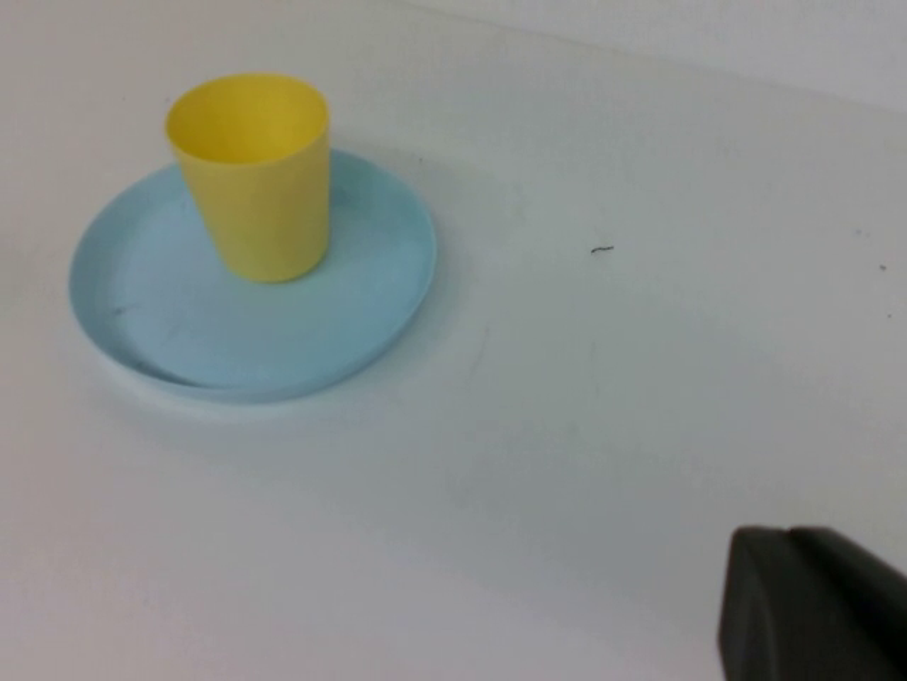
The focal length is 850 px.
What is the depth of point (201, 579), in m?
0.351
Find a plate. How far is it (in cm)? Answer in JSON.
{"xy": [340, 319], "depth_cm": 44.0}
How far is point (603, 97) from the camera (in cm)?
56.2
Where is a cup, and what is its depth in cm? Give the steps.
Position in the image: (260, 176)
Edge pixels: (247, 74), (247, 277)
Size in pixels = 277 - 74 = 203 px
Real size ≈ 10.1 cm
Distance from the camera = focal length · real size / size in pixels = 850 · 10.1 / 203 = 42.3 cm
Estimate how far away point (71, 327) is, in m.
0.442
